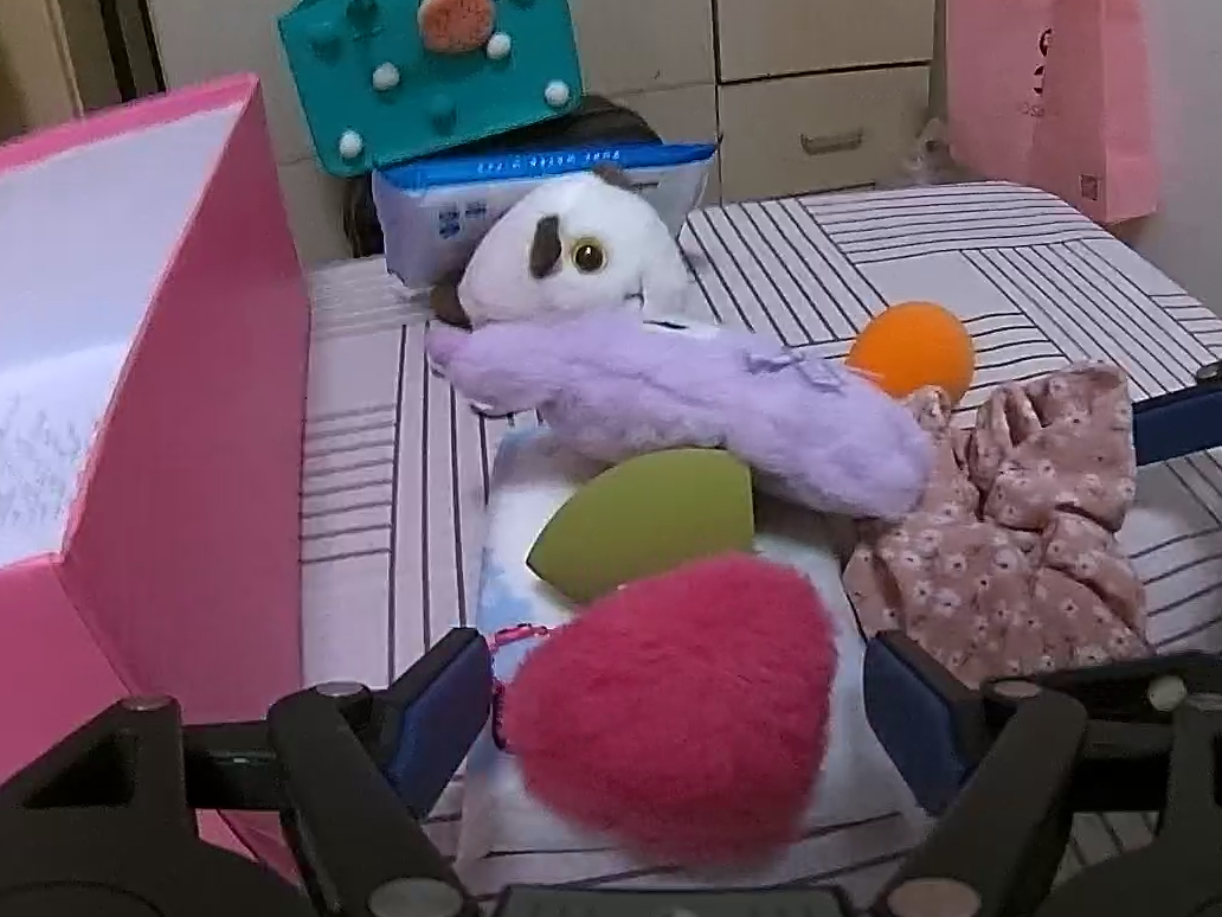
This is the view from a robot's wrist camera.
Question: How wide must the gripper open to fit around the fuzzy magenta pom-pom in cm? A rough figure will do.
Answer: approx. 6 cm

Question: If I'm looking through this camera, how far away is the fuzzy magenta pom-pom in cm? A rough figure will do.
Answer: approx. 14 cm

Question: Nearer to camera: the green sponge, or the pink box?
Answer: the green sponge

